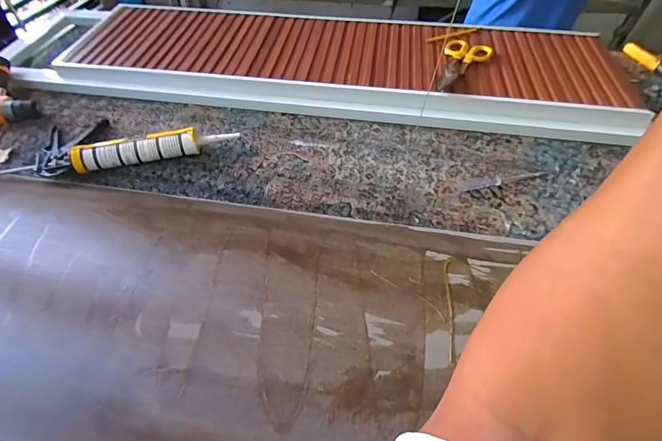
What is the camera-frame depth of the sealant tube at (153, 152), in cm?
76.1
